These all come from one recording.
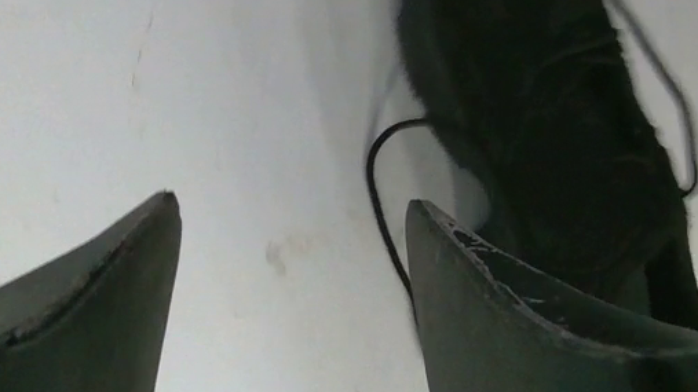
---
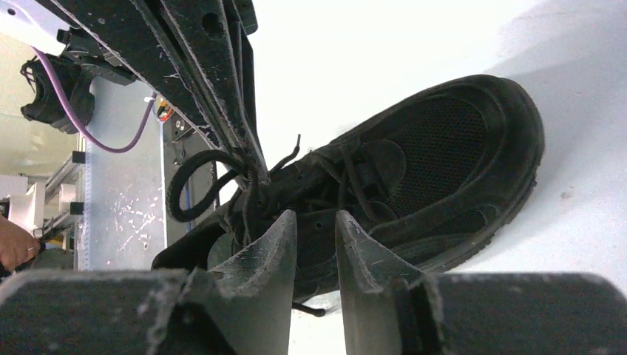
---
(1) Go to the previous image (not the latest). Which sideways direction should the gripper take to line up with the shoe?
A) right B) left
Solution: A)
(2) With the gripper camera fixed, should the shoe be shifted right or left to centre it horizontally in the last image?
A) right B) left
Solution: B)
